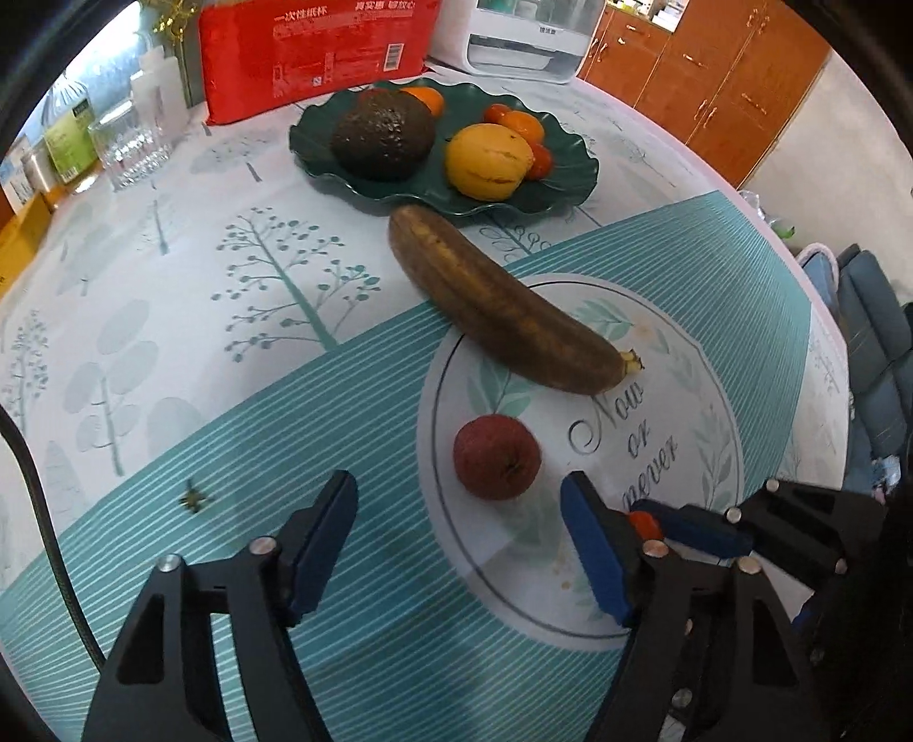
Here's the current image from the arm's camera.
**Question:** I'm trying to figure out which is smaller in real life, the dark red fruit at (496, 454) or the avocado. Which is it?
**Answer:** the dark red fruit

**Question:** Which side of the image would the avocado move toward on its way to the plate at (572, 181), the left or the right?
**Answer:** right

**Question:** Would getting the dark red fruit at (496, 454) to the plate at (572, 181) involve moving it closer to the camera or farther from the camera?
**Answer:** farther

